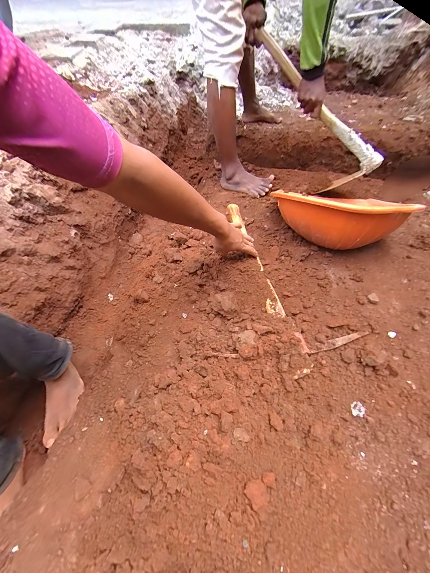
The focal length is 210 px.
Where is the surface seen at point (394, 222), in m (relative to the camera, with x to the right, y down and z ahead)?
(0.479, -0.171, 0.564)

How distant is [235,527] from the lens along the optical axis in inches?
12.61

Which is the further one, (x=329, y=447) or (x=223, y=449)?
(x=329, y=447)

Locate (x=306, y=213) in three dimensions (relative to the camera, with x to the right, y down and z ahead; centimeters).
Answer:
(25.9, -20.8, 59.8)

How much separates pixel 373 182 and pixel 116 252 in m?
1.236

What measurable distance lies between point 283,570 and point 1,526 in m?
0.451

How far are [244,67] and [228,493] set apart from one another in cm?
189.6

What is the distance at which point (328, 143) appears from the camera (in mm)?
1200

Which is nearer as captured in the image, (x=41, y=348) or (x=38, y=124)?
(x=38, y=124)

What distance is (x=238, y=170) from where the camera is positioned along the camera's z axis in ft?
3.166

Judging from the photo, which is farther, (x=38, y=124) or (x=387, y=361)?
(x=387, y=361)

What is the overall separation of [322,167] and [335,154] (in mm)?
270

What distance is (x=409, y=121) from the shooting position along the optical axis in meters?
1.233

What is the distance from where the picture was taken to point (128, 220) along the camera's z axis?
3.283ft

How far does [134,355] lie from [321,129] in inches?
60.13

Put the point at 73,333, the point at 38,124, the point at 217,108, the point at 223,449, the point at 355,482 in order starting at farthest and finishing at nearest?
the point at 217,108 > the point at 73,333 > the point at 355,482 > the point at 223,449 > the point at 38,124

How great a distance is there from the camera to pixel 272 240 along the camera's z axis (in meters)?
0.736

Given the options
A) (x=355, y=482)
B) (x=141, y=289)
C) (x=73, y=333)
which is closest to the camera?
(x=355, y=482)

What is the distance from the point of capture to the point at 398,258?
0.684 metres

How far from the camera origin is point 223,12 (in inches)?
27.23

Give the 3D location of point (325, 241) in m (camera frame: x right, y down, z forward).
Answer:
(0.343, -0.140, 0.655)

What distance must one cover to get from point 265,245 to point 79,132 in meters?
0.596

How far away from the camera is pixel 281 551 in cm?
32.1
